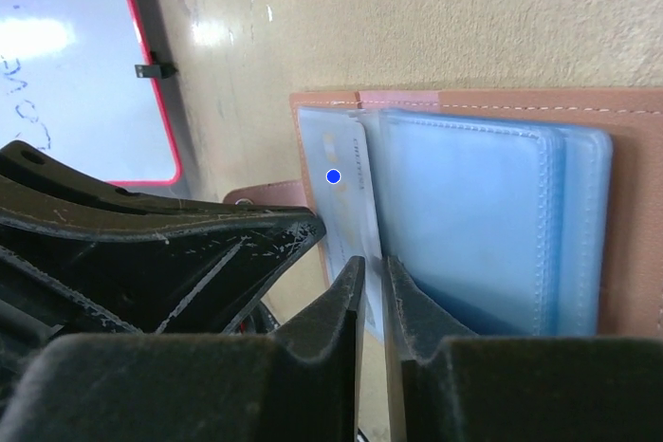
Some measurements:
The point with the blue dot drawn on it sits 4 centimetres from the gripper's fingertips.
